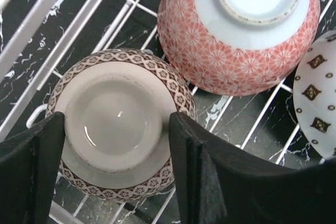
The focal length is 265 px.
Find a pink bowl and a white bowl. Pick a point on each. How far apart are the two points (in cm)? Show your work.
Pink bowl: at (239, 11), depth ~ 15.0 cm
White bowl: at (323, 98), depth ~ 17.0 cm
Difference across the image ~ 8.1 cm
Depth difference = 17.0 - 15.0 = 2.0 cm
Distance = sqrt(difference across the image**2 + depth difference**2) = sqrt(8.1**2 + 2.0**2) = 8.3 cm
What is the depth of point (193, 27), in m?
0.167
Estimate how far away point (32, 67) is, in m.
0.264
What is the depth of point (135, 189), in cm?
15.5
